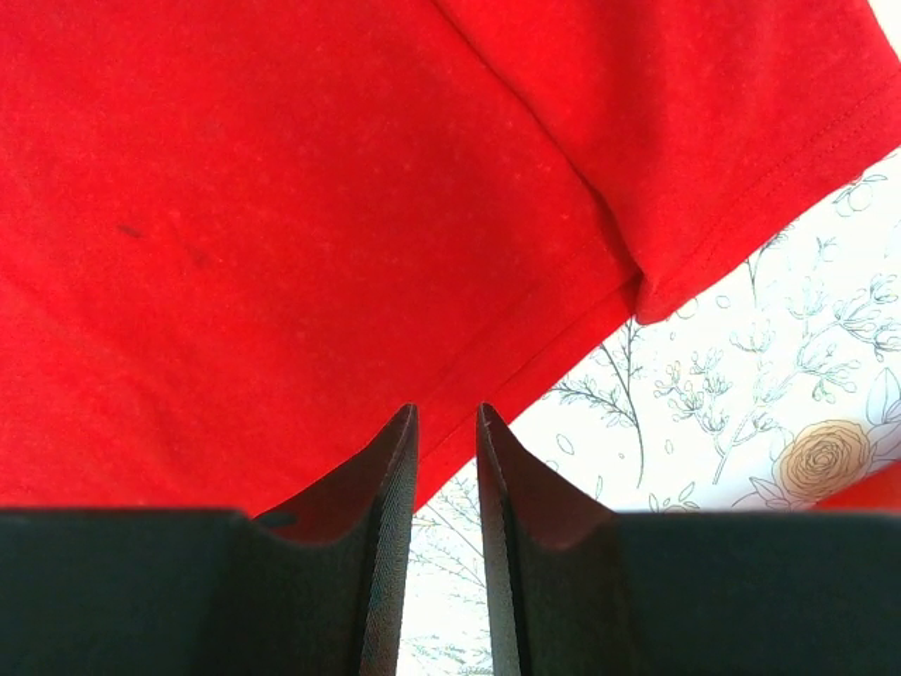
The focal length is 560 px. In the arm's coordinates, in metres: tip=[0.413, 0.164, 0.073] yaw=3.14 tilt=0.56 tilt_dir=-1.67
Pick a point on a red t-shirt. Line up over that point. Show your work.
Red t-shirt: at (282, 211)
Spot straight below the gripper: (439, 348)
Gap right in the picture ≈ -0.052 m
Gap up in the picture ≈ 0.050 m
Picture right, in the arm's axes = (cos(yaw), sin(yaw)) = (cos(3.14), sin(3.14)) = (-1.000, 0.002)
Picture up, in the arm's axes = (-sin(yaw), cos(yaw)) = (-0.002, -1.000)
Move = gap right × picture right + gap up × picture up = -0.052 × (-1.000, 0.002) + 0.050 × (-0.002, -1.000) = (0.052, -0.050) m
New position = tip + move = (0.413, 0.164) + (0.052, -0.050) = (0.465, 0.114) m
Length of the move = √(0.052² + (-0.050)²) = 0.072 m
Lined up before moving (within 0.02 m)? 0.072 ≥ 0.02, so no
